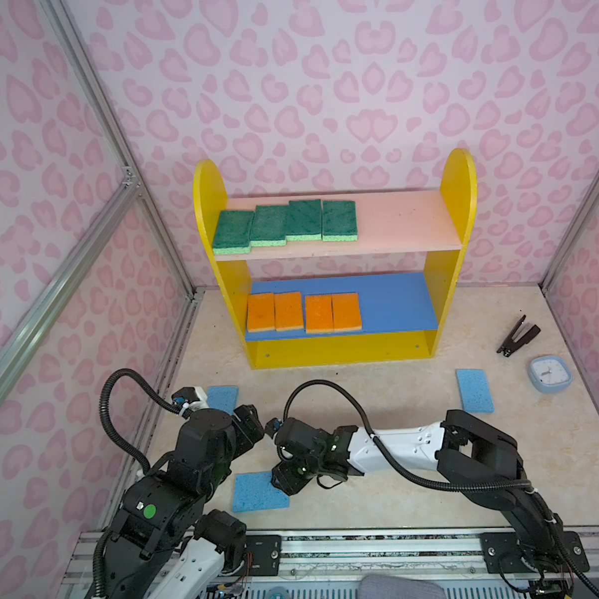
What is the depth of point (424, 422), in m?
0.94
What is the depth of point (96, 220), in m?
0.82
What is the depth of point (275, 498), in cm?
80.8
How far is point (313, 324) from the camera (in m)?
0.93
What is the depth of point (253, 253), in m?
0.73
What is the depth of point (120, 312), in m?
0.93
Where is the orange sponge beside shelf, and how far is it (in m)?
(347, 314), 0.950 m
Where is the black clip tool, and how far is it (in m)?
(510, 345), 1.050 m
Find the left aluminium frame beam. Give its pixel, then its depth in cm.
(109, 218), 82.6 cm
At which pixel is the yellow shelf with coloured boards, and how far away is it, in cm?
(375, 273), 121.8 cm
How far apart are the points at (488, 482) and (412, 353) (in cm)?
57.2
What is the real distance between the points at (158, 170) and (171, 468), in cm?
77.7
